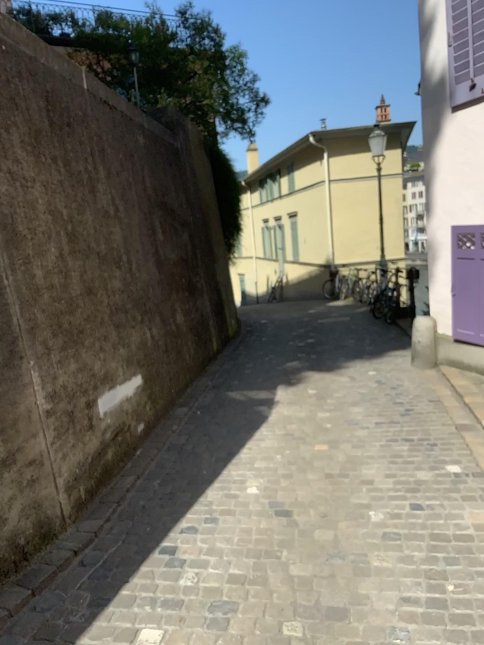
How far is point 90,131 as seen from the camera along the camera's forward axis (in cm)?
428

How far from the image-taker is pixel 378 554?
97.6 inches

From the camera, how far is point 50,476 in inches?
109

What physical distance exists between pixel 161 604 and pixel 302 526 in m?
0.85

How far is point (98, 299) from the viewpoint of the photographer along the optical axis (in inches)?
149

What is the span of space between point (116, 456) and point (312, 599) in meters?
1.87

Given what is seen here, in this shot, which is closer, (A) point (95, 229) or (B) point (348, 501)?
(B) point (348, 501)

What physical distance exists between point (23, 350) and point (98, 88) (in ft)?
9.68

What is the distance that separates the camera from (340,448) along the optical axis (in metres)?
3.85

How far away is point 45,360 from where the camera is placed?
2.89 metres

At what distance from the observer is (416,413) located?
4500 millimetres

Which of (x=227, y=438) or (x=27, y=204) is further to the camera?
(x=227, y=438)

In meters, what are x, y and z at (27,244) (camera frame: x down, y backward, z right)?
(-0.41, -2.90, -1.15)

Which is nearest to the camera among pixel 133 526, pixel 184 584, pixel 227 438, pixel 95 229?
pixel 184 584

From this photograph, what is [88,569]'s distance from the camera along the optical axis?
2496mm

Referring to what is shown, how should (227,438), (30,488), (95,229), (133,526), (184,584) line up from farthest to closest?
(227,438) → (95,229) → (133,526) → (30,488) → (184,584)

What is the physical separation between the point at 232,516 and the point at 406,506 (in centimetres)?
93

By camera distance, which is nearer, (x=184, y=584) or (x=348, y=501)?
(x=184, y=584)

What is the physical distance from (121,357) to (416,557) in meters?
2.50

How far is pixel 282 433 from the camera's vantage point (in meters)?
4.25

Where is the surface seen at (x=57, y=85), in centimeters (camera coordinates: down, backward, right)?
(-162, -375, -127)

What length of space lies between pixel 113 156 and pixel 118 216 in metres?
0.61

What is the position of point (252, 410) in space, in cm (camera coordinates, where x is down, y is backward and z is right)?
(82, -492, 8)
